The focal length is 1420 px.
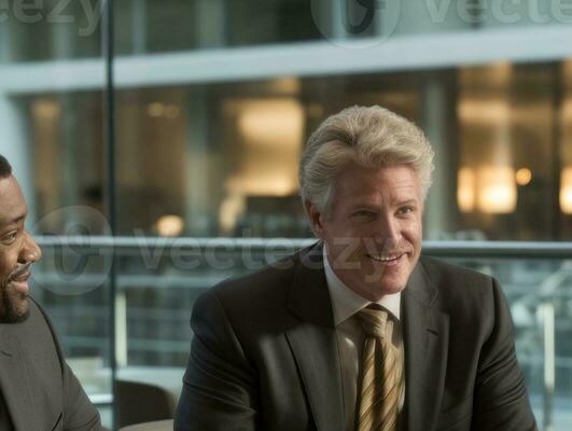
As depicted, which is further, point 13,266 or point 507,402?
point 507,402

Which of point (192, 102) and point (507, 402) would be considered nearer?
point (507, 402)

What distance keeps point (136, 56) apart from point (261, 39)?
30.6 inches

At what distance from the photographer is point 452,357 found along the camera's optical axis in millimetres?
2672

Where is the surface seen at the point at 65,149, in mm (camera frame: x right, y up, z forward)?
(-1180, 352, 7693)

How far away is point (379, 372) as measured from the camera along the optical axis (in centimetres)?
263

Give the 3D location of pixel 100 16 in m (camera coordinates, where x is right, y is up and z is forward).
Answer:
(-0.68, 0.73, 5.29)

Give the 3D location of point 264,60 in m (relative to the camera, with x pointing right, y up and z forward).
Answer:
(-0.12, 0.90, 8.36)

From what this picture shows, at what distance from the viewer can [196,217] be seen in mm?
8441

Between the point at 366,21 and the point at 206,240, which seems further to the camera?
the point at 366,21

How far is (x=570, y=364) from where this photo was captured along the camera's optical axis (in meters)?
5.00

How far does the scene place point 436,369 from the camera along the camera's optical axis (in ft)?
8.66

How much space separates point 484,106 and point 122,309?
3.09 m

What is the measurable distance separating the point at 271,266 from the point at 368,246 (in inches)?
9.1

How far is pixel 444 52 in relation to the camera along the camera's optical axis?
7.77 meters

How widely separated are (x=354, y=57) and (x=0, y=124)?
6.55 feet

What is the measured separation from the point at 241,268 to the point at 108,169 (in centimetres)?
79

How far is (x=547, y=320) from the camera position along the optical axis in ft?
16.5

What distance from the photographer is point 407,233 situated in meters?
2.66

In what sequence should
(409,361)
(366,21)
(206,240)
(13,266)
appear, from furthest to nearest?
(366,21) > (206,240) > (409,361) > (13,266)

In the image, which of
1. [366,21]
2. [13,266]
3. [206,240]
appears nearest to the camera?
[13,266]

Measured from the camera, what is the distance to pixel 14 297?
223cm

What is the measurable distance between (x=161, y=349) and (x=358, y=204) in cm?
301
